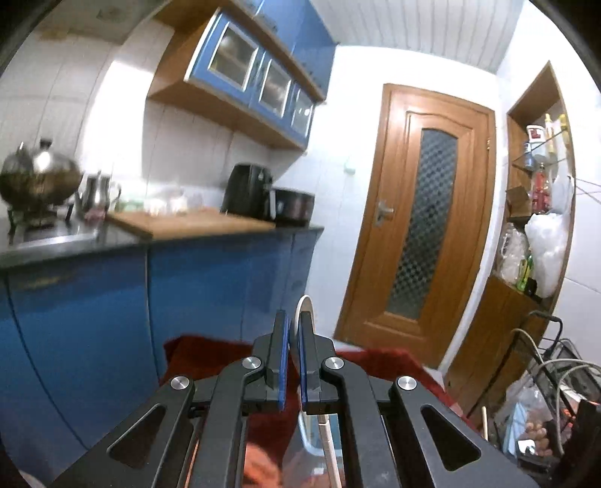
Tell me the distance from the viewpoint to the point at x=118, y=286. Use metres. 0.42 m or so.
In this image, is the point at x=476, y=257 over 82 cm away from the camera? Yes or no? Yes.
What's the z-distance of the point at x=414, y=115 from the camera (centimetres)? Looks like 119 cm.
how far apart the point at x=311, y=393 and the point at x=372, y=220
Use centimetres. That's roughly 147 cm.
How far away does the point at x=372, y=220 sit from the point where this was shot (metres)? It's 1.42 m away.
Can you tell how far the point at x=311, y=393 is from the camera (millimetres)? The camera is 67 mm from the point at x=311, y=393.
